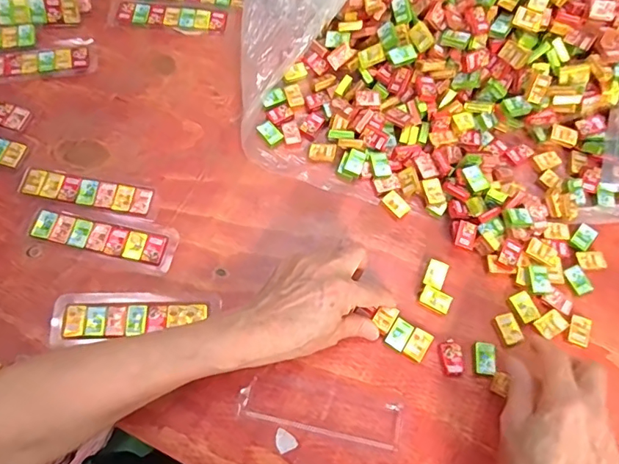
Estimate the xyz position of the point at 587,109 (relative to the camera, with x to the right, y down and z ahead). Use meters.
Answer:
(0.274, -0.122, 0.479)

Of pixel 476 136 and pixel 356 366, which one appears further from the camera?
pixel 476 136

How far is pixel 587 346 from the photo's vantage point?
422 millimetres

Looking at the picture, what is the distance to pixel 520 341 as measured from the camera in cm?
41.2

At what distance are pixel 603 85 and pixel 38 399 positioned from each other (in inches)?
21.29

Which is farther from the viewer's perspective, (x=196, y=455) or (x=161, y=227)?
(x=161, y=227)

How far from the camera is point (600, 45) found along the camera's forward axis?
18.08 inches

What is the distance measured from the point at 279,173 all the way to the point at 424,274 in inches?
6.57

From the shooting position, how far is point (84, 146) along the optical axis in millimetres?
451

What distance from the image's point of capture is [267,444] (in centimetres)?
36.8

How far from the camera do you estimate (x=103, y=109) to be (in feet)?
1.541

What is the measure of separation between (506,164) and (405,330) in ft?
0.661

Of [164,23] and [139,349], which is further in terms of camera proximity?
[164,23]

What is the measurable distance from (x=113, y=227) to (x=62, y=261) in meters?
0.054

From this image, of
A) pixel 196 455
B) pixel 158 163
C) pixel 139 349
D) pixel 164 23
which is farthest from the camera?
pixel 164 23

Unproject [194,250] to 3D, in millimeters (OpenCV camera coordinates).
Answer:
(-104, 17, 420)

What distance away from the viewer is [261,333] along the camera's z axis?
34.2cm

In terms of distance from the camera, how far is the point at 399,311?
412 mm

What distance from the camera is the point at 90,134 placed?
1.505 feet

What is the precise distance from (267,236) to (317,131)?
0.124 m

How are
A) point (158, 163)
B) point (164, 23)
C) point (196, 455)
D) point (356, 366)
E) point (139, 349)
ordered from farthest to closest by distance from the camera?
point (164, 23)
point (158, 163)
point (356, 366)
point (196, 455)
point (139, 349)

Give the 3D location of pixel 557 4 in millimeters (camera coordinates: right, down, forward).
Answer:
(234, -215, 457)

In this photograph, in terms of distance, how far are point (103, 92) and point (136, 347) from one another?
0.954ft
